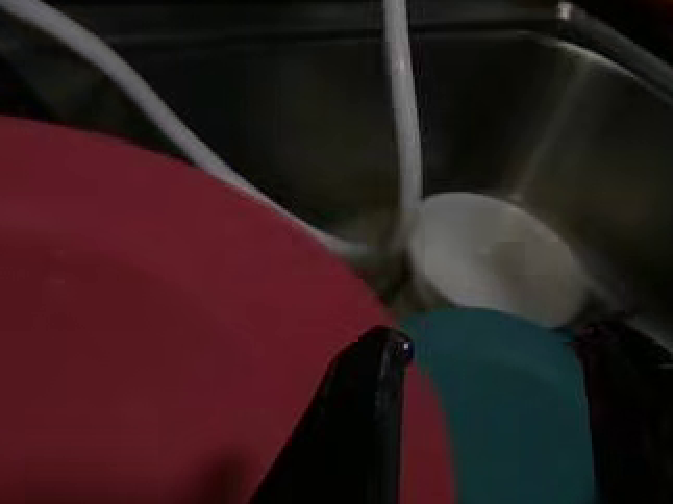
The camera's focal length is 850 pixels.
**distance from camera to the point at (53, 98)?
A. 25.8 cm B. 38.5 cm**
B. 38.5 cm

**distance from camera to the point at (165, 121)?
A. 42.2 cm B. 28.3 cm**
A. 42.2 cm

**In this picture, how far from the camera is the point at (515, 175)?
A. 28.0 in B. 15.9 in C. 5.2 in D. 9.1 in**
A. 28.0 in

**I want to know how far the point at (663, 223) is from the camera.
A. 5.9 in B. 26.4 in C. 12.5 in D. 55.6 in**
B. 26.4 in

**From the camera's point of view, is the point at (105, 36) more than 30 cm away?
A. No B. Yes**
B. Yes

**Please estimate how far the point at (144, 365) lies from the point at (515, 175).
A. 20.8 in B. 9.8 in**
A. 20.8 in

